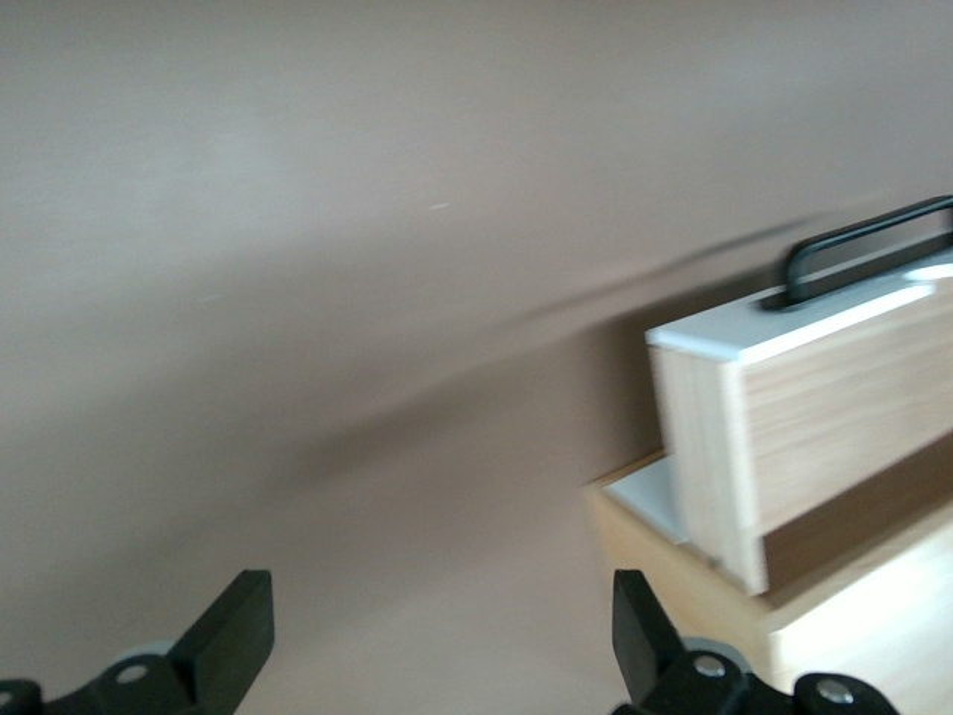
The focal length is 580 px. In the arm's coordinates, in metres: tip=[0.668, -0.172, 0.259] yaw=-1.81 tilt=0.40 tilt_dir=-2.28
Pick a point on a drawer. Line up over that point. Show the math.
Drawer: at (810, 402)
Going straight down, the gripper lands at: (333, 363)
Error right in the picture: about 0.340 m
Error up in the picture: about -0.044 m
Picture right, in the arm's axes = (cos(yaw), sin(yaw)) = (cos(-1.81), sin(-1.81)) = (-0.237, -0.972)
Picture up, in the arm's axes = (-sin(yaw), cos(yaw)) = (0.972, -0.237)
Move = error right * picture right + error up * picture up = 0.340 * (-0.237, -0.972) + (-0.044) * (0.972, -0.237) = (-0.123, -0.320) m
Goal = tip + move = (0.668, -0.172) + (-0.123, -0.320) = (0.545, -0.492) m
Distance to move = sqrt((-0.123)^2 + (-0.320)^2) = 0.343 m
Lined up to begin with (within 0.02 m)? 0.343 >= 0.02, so no
